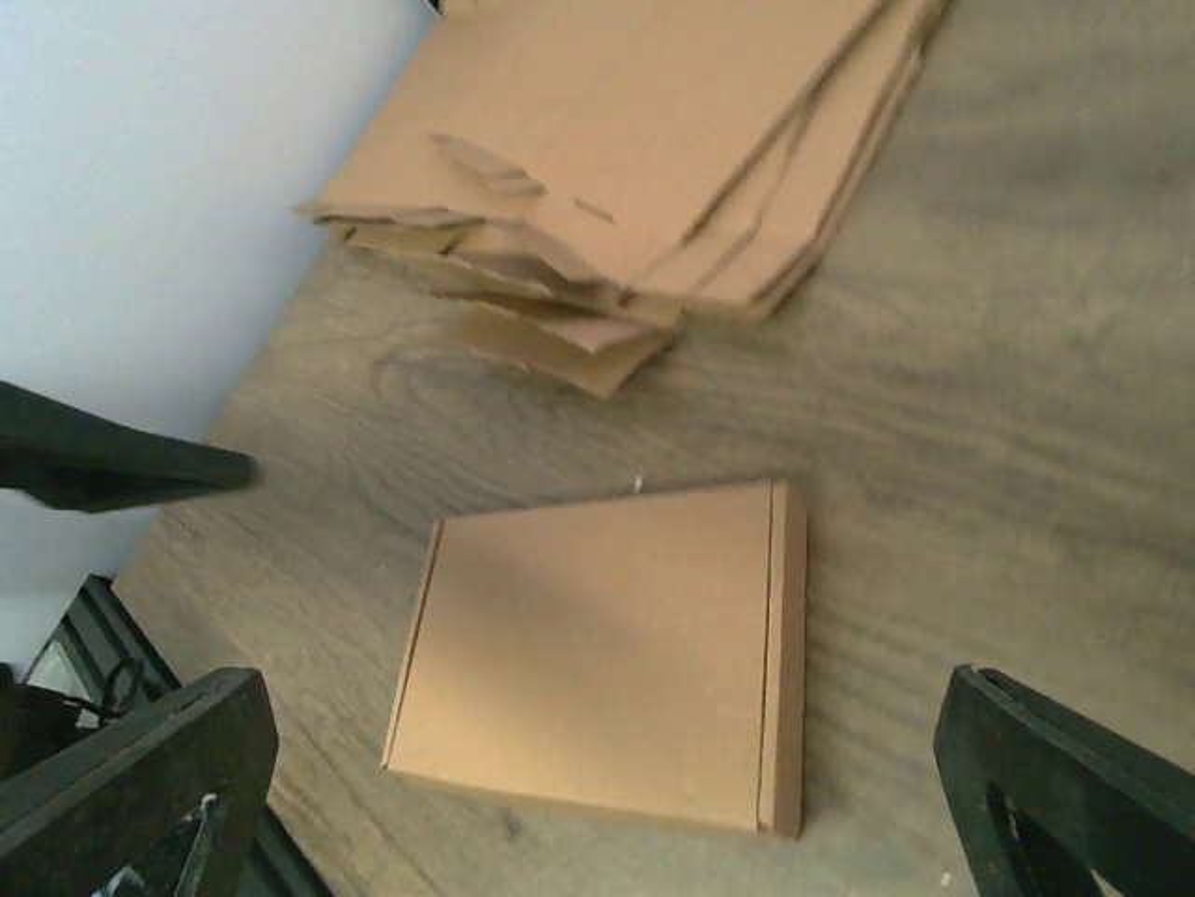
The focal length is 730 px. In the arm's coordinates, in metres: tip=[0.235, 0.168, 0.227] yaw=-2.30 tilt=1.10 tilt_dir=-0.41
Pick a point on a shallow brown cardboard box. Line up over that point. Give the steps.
Shallow brown cardboard box: at (604, 662)
Going straight down, the gripper lands at: (931, 838)
Gap right in the image: about -0.112 m
Gap up in the image: about 0.069 m
Image right, in the arm's axes = (cos(yaw), sin(yaw)) = (cos(-2.30), sin(-2.30)) = (-0.666, -0.746)
Image up, in the arm's axes = (-sin(yaw), cos(yaw)) = (0.746, -0.666)
Move = gap right * image right + gap up * image up = -0.112 * (-0.666, -0.746) + 0.069 * (0.746, -0.666) = (0.126, 0.038) m
Target = tip + move = (0.235, 0.168) + (0.126, 0.038) = (0.361, 0.206) m
Distance to move = sqrt(0.126^2 + 0.038^2) = 0.132 m
Lined up already (within 0.02 m)? 0.132 >= 0.02, so no
